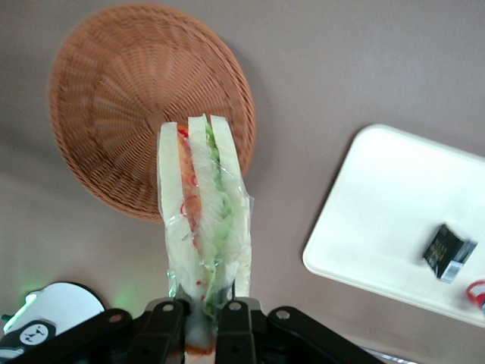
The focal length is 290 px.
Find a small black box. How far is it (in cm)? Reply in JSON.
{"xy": [449, 252], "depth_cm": 43.5}
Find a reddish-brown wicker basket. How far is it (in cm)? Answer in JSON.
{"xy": [139, 67], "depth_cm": 41.8}
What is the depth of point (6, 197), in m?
0.53
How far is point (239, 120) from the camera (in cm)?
40.4
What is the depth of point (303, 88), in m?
0.42
